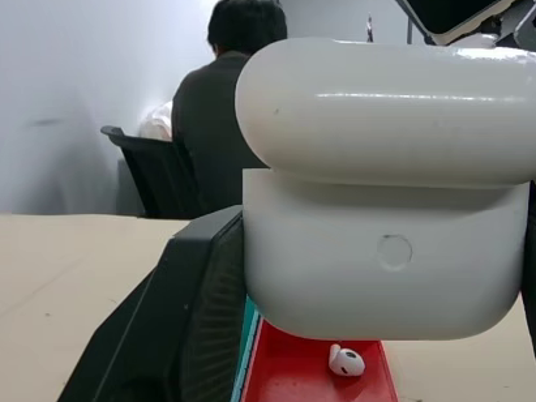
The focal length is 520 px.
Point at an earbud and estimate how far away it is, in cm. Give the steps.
Pixel: (343, 362)
Opposite edges: (329, 356), (364, 370)
Apparent size = √((364 - 329)² + (370 - 356)²) = 38 px
True size ≈ 2.3 cm
Distance from the camera = focal length · true size / apparent size = 520 · 2.3 / 38 = 31.5 cm
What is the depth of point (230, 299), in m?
0.083
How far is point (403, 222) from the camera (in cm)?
8.8
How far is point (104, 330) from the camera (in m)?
0.066
